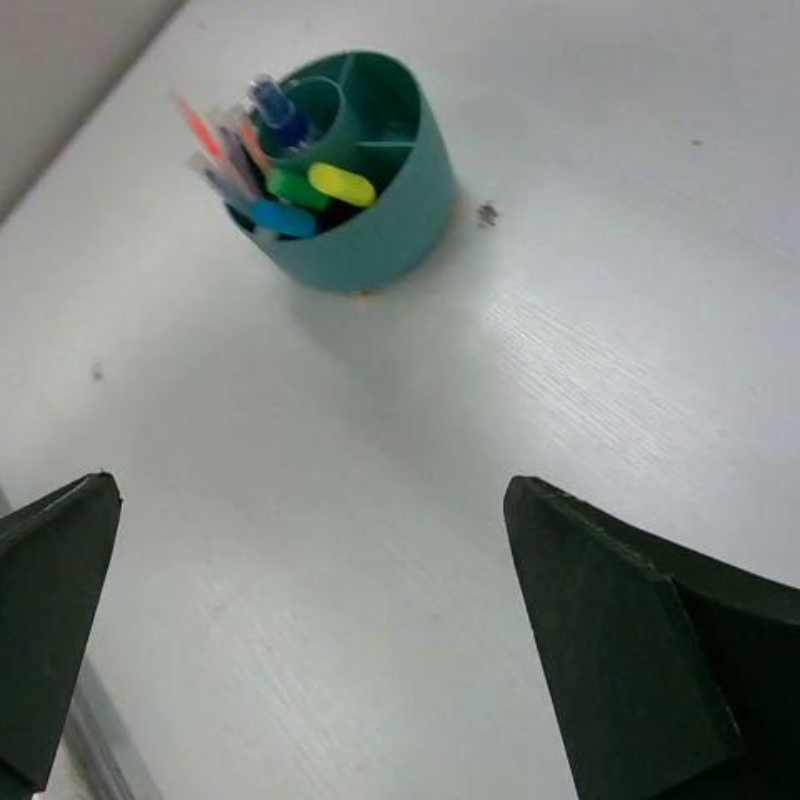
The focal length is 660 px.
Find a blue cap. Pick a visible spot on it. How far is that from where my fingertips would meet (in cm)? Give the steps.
Where the fingertips would meet: pixel (307, 489), depth ≈ 14.9 cm
Blue cap: pixel (289, 125), depth ≈ 39.3 cm
Forward = object depth - fingertip depth = 39.3 - 14.9 = 24.4 cm
Right of the fingertips ≈ -1.1 cm
Down from the fingertips ≈ -18.4 cm
Straight-line distance = √(forward² + right² + down²) = √(24.4² + (-1.1)² + (-18.4)²) = 30.6 cm
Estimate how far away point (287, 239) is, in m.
0.425
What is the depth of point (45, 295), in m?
0.666
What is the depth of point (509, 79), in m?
0.488
